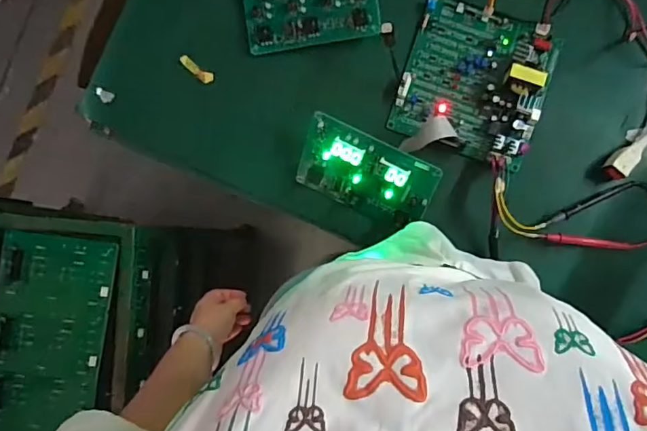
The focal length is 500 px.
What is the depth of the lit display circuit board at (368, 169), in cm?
60.1
